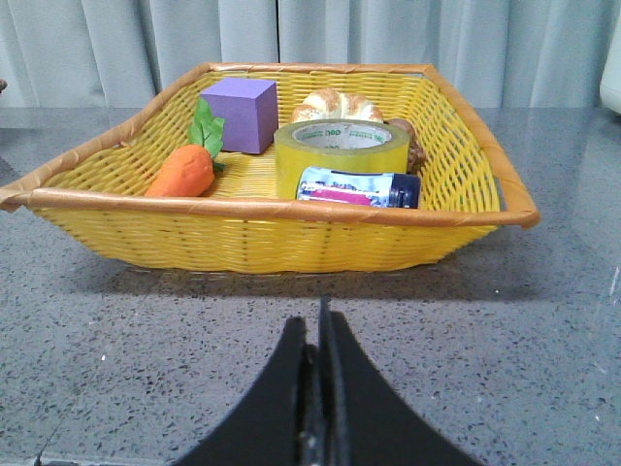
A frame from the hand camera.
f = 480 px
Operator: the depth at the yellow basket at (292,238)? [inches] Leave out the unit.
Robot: 10.4
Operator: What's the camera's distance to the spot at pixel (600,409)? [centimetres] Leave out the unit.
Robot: 20.6
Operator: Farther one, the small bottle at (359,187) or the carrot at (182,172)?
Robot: carrot
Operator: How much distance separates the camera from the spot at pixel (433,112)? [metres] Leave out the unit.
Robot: 0.481
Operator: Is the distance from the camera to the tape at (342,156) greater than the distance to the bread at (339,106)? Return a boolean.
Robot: False
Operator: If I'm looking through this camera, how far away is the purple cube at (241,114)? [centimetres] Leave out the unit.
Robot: 47.6
